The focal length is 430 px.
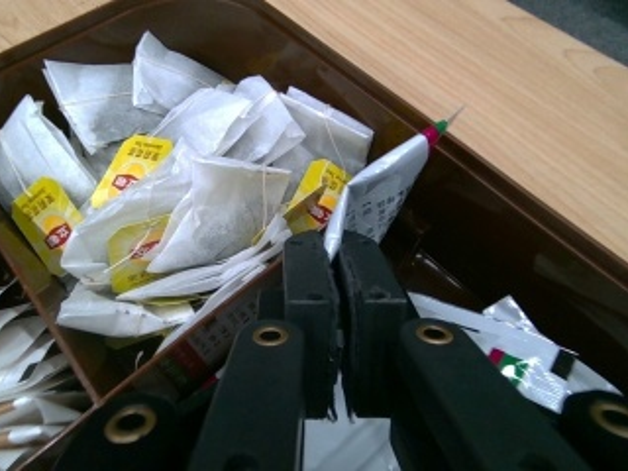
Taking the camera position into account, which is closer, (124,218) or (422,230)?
(124,218)

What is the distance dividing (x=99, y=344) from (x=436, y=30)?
0.251m

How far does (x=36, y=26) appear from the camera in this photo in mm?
250

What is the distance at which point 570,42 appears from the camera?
262 mm

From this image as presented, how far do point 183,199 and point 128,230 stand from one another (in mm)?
20

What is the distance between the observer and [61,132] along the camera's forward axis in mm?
170

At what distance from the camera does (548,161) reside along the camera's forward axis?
0.218 metres

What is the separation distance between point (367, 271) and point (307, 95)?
10.2 centimetres

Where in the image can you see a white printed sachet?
(381,191)

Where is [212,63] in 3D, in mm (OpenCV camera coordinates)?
(-47, -80, 196)

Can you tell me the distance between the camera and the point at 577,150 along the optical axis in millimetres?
223

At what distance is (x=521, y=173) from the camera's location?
21.4 cm

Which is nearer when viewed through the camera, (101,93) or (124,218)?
(124,218)

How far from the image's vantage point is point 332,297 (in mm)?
80

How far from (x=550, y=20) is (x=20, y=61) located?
1.531 m

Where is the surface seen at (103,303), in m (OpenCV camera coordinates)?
(-0.061, 0.020, 0.120)

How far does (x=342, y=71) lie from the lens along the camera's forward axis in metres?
0.154

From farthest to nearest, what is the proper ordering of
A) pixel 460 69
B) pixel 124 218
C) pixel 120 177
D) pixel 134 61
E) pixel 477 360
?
pixel 460 69, pixel 134 61, pixel 120 177, pixel 124 218, pixel 477 360
